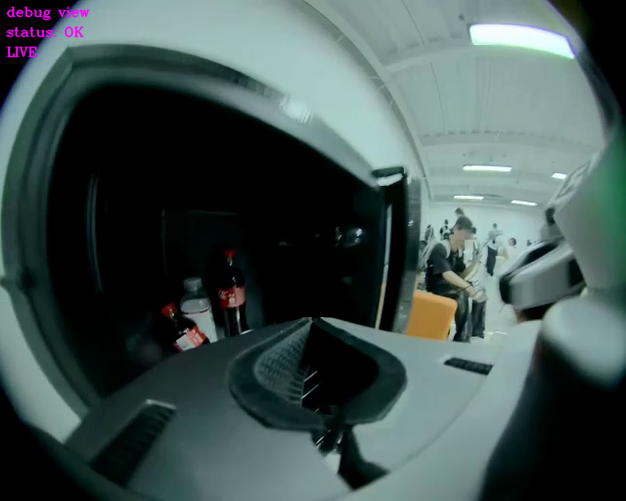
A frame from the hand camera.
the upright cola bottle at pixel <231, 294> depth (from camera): 11.4 inches.
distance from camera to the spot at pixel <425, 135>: 78.4 inches.
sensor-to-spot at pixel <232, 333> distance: 11.9 inches.
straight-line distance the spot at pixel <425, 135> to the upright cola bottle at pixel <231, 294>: 144.9 inches.
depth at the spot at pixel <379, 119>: 43.8 inches.
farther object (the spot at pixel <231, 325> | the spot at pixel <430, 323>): The spot at pixel <430, 323>.
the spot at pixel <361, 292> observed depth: 10.2 inches.
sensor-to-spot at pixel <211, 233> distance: 11.7 inches.
